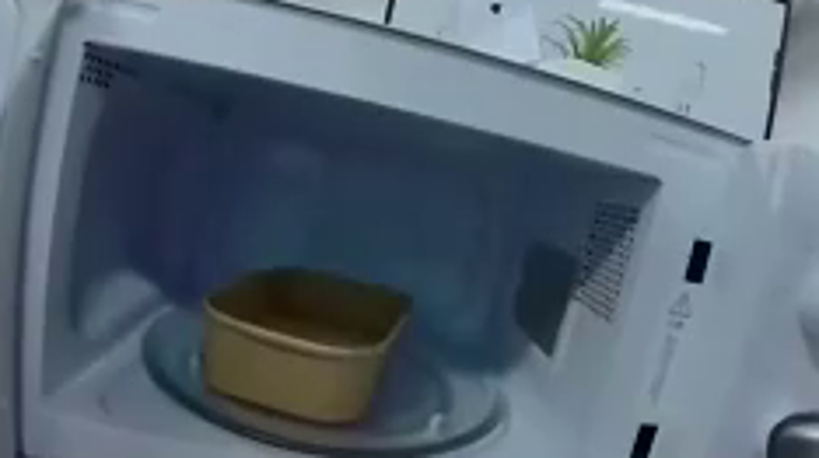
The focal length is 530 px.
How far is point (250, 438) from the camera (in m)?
0.247
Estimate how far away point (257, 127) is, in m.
0.443
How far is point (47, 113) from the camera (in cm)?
19.1
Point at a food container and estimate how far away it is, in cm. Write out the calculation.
Position in the image: (295, 372)
Endpoints: (206, 318), (382, 364)
Size in pixels = √((382 - 206)² + (364 - 318)²) = 182 px
True size ≈ 9.8 cm
Depth = focal length × true size / size in pixels = 530 × 9.8 / 182 = 28.5 cm
